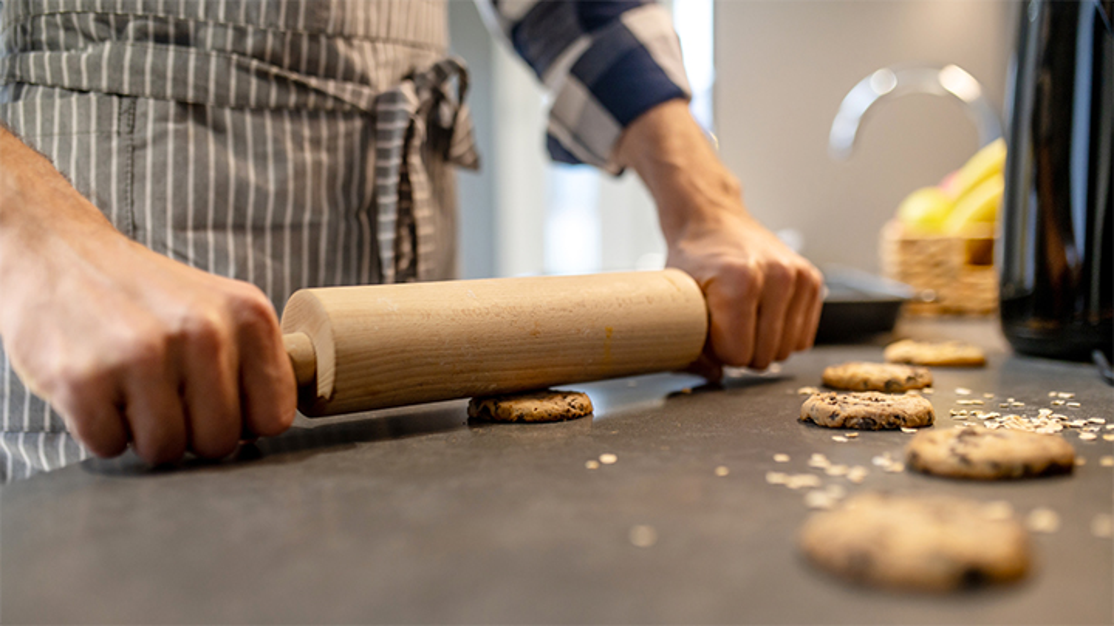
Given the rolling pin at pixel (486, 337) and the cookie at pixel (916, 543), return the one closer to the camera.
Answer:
the cookie
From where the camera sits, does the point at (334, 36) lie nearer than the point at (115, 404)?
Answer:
nope
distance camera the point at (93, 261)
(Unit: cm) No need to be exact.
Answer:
about 53 centimetres
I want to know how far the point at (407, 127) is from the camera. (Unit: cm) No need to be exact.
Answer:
about 81 centimetres
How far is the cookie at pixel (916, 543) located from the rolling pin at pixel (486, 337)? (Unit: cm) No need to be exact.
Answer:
about 28 centimetres
